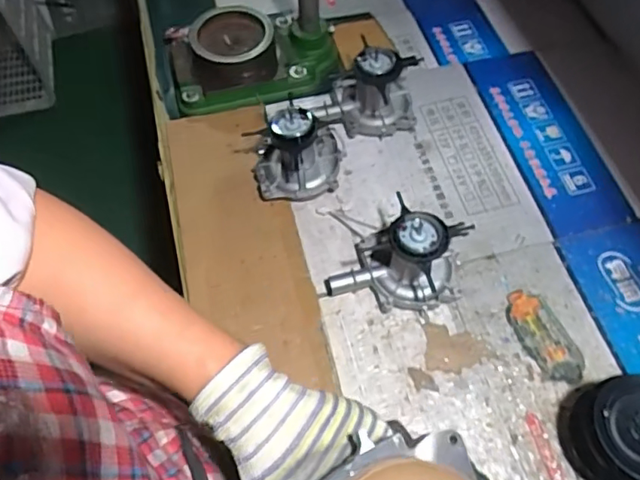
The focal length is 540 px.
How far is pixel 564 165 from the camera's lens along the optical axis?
2.501 feet

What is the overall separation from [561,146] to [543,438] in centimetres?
41.0

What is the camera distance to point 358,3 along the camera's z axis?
932 mm

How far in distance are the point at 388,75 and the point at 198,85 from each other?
285 millimetres

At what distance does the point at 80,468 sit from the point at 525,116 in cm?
77.6

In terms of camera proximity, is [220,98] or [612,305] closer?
[612,305]

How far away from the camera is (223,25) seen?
33.36 inches

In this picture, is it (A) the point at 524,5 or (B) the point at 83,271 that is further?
(A) the point at 524,5

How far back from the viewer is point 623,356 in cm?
63.3

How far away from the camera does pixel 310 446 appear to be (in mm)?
287

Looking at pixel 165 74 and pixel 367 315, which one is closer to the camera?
pixel 367 315

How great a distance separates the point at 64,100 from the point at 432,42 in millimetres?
1385

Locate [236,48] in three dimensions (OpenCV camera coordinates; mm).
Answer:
(-123, -284, 806)

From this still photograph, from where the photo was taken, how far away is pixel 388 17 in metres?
0.911

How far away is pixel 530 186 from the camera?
74.7 cm

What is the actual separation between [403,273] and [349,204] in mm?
139

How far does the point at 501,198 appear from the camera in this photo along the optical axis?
2.425 feet

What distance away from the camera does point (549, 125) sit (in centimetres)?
79.4

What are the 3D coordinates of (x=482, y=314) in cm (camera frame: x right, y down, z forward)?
(19.7, 9.1, 66.1)

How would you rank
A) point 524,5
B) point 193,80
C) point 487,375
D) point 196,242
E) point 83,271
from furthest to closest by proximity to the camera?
point 524,5, point 193,80, point 196,242, point 487,375, point 83,271

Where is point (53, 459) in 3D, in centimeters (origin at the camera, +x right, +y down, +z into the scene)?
(-8.2, 6.8, 16.8)

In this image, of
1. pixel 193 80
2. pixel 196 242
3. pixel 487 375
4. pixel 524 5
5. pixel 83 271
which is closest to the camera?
pixel 83 271

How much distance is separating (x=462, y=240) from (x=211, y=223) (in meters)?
0.334
